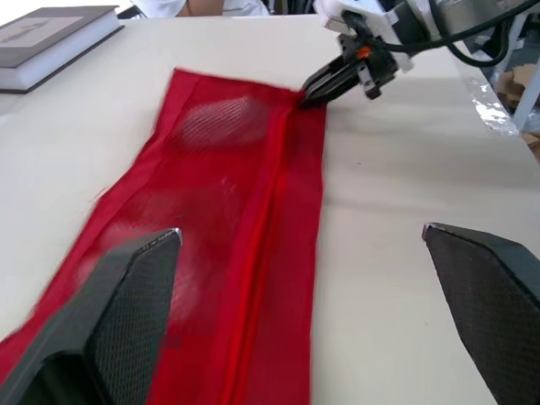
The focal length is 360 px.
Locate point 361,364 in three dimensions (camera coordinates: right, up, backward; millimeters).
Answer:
(49, -86, -190)

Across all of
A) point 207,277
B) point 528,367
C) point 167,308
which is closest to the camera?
point 528,367

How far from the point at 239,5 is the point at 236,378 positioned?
3.215 feet

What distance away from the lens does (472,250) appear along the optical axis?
7.9 centimetres

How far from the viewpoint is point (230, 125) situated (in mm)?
340

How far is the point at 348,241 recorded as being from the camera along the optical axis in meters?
0.251

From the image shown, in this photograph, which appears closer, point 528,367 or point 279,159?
point 528,367

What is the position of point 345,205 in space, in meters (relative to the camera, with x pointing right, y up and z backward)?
(0.058, -0.003, -0.277)

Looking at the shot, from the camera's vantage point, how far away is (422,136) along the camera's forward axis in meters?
0.337

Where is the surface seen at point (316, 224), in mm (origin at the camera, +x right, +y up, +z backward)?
(34, -16, -261)

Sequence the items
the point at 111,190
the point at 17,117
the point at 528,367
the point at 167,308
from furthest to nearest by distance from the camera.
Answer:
the point at 17,117 > the point at 111,190 > the point at 167,308 > the point at 528,367

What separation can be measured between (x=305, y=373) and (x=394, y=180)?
0.564 feet

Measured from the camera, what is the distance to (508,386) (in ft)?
0.222

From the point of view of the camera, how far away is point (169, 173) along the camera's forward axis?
30.3 centimetres

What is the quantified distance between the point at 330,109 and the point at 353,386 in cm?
27.6

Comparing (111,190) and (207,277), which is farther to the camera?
(111,190)

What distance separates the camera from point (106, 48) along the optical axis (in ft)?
1.914

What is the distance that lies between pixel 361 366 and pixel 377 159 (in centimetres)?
18.3

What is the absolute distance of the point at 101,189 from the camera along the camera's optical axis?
0.305 metres

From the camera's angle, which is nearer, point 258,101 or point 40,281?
point 40,281

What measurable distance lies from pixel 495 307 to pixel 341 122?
0.307 meters

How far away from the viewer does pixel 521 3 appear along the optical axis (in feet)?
0.818

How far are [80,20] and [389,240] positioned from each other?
24.02 inches
